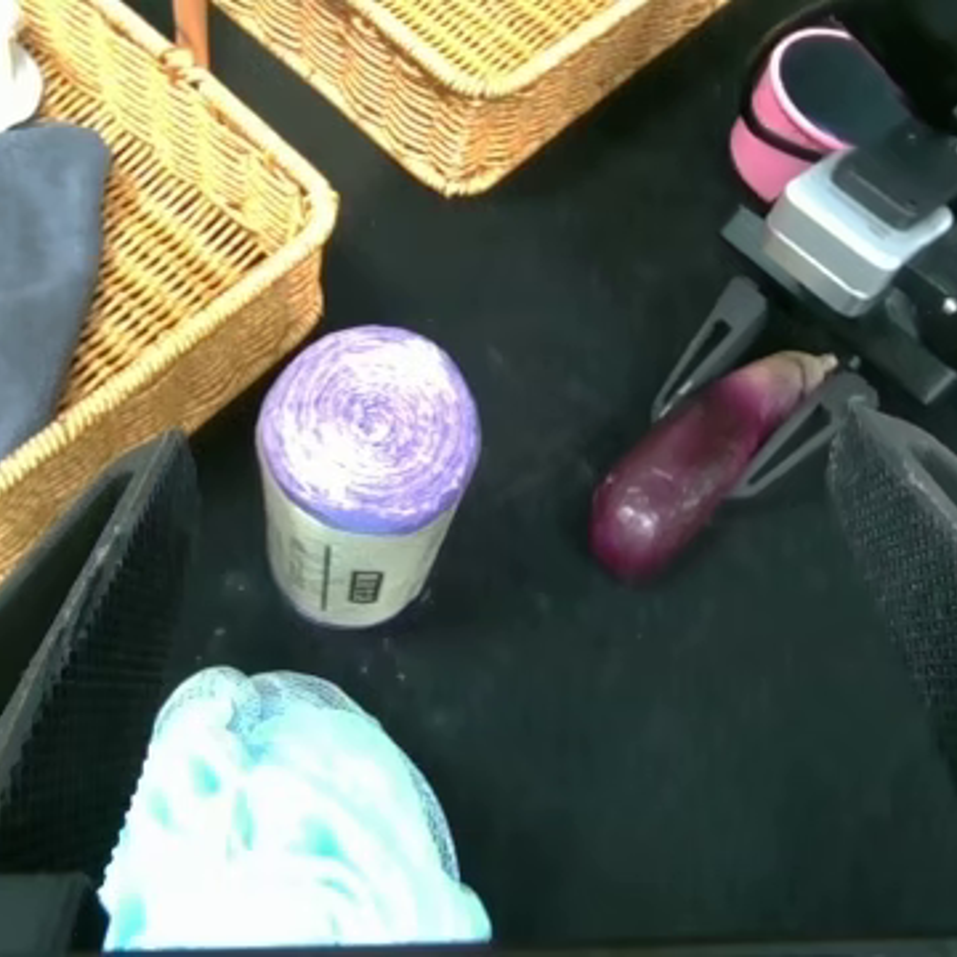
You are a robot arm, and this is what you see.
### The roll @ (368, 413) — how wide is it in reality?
That'd be about 5.9 centimetres.

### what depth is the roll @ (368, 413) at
Somewhere near 24.2 centimetres.

